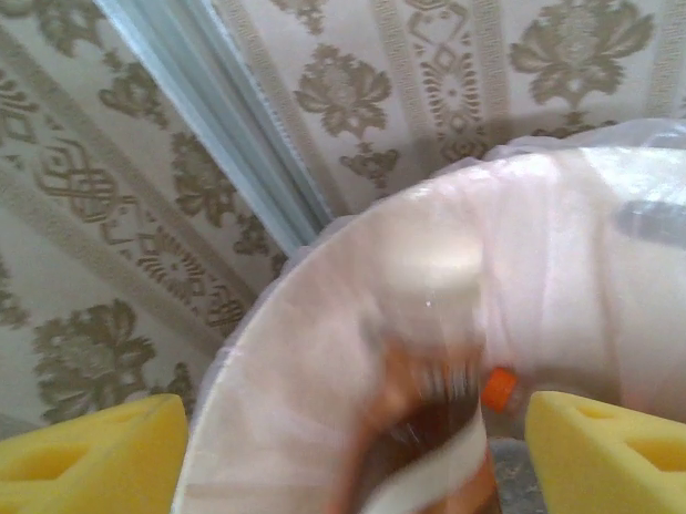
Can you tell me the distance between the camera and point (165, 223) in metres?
0.270

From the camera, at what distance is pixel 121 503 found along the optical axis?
7.0cm

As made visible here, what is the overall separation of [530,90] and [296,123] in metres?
0.161

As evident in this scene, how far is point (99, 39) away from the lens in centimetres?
23.1

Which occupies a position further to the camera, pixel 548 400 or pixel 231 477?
pixel 231 477

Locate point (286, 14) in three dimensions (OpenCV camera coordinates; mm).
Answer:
(-34, -144, 254)

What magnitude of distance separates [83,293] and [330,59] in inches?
7.77

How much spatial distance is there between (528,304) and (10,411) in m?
0.270

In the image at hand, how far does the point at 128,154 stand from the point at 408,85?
0.575 ft

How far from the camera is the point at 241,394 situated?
7.07 inches

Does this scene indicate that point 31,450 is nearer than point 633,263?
Yes

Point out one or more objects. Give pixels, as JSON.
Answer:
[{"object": "blurred brownish bottle", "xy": [433, 444]}]

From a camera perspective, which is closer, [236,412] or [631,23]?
[236,412]

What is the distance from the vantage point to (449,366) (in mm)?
282

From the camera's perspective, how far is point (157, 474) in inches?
3.26

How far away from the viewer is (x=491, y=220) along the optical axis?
0.214 metres

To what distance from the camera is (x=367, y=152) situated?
330mm

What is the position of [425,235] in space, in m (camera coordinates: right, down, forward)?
(0.041, -0.011, 0.217)
